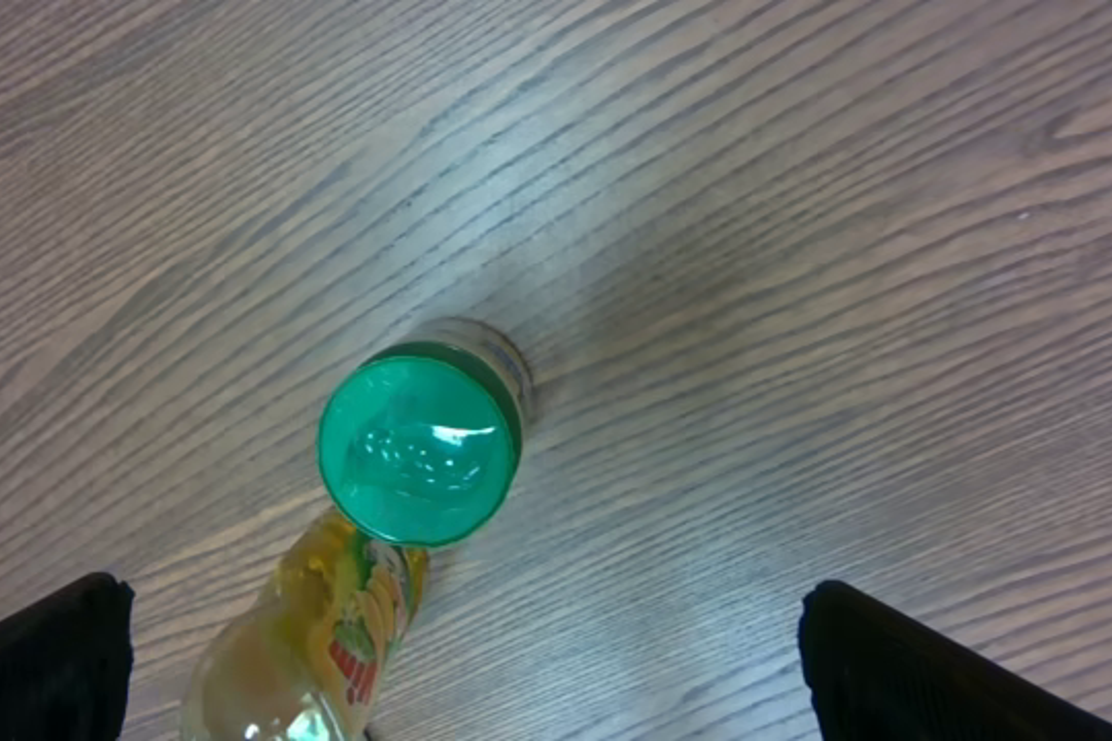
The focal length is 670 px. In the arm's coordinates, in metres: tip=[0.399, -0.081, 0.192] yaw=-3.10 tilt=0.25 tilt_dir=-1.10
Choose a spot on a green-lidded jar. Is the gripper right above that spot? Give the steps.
Green-lidded jar: pixel (427, 414)
Where the gripper would land: (533, 355)
Offset right in the picture: about -0.029 m
Offset up in the picture: about -0.004 m
Picture right, in the arm's axes = (cos(yaw), sin(yaw)) = (cos(-3.10), sin(-3.10)) = (-0.999, -0.042)
Picture up, in the arm's axes = (-sin(yaw), cos(yaw)) = (0.042, -0.999)
Move = offset right * picture right + offset up * picture up = -0.029 * (-0.999, -0.042) + (-0.004) * (0.042, -0.999) = (0.029, 0.005) m
Target = tip + move = (0.399, -0.081) + (0.029, 0.005) = (0.428, -0.076) m
Distance to move = sqrt(0.029^2 + 0.005^2) = 0.029 m
Lined up (within 0.02 m)? 0.029 >= 0.02, so no
